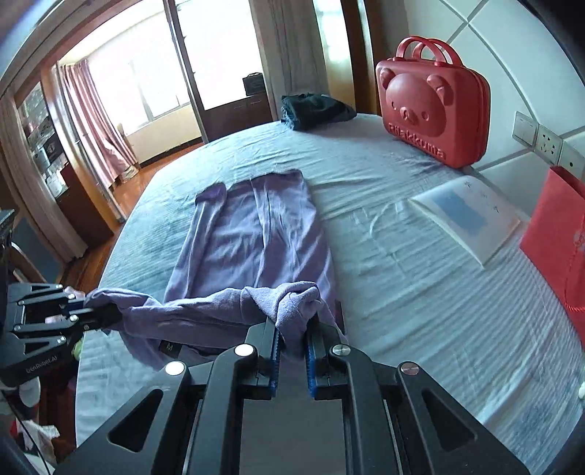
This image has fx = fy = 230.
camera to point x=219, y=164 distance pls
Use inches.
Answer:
23.3
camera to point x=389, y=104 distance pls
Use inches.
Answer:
17.2
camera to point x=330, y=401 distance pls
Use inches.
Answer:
6.6
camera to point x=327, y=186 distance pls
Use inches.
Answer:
15.9
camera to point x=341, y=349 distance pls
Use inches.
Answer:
3.1
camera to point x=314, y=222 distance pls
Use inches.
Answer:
12.2
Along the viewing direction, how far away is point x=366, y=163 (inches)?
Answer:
17.7
